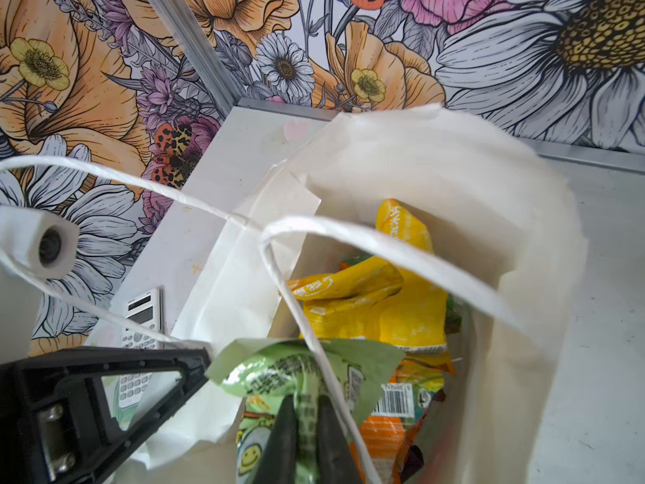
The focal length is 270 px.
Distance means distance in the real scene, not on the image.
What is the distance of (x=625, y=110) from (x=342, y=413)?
46.0cm

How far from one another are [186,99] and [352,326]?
2.011 ft

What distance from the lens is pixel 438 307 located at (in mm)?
195

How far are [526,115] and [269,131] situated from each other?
1.376ft

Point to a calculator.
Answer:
(140,319)

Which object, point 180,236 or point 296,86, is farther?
point 296,86

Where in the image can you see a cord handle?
(344,239)

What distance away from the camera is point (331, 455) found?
0.064m

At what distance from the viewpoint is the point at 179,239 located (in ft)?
1.674

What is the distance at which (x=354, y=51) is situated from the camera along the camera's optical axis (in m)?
0.429

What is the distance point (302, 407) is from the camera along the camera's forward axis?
7.9 centimetres

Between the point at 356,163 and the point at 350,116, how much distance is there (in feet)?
0.081

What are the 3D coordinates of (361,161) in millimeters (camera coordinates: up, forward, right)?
(39, 148, 20)

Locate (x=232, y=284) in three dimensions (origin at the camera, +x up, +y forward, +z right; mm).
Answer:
(-23, 150, -52)

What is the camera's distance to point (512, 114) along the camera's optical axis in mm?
400

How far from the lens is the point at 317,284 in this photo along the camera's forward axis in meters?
0.158

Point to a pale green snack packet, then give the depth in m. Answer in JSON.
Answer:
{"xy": [294, 368], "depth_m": 0.085}

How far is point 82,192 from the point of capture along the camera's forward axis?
46.2 cm

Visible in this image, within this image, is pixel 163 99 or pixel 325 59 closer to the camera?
pixel 325 59
